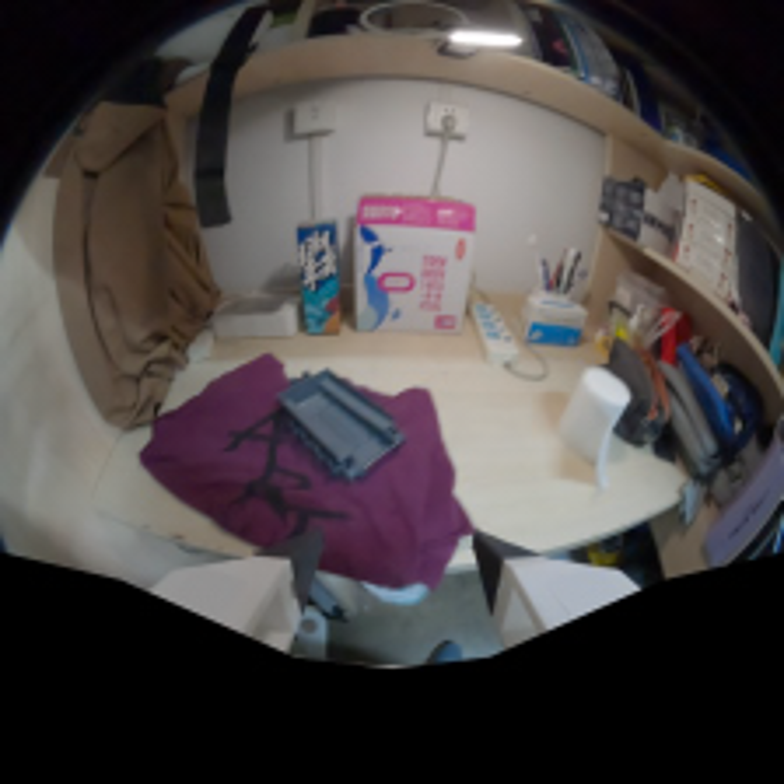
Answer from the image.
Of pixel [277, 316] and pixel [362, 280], pixel [362, 280] is higher.
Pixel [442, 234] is 0.21 m above the tabletop.
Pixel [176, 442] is 0.02 m above the tabletop.
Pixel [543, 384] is 0.00 m above the tabletop.
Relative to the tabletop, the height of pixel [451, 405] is 0.00 m.
